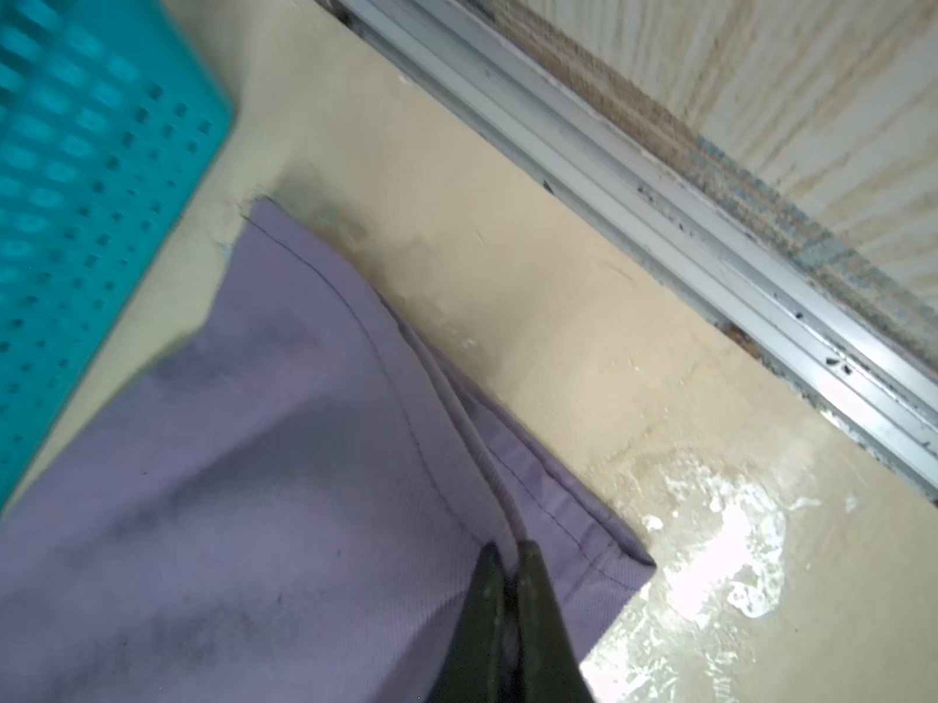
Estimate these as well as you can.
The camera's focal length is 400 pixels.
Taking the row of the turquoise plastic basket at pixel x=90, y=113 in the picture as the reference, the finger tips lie below it.
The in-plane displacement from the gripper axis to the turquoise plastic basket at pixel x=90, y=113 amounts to 154 mm left and 95 mm up.
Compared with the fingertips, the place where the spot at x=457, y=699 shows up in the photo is lower.
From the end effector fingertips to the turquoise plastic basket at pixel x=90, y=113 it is 207 mm.
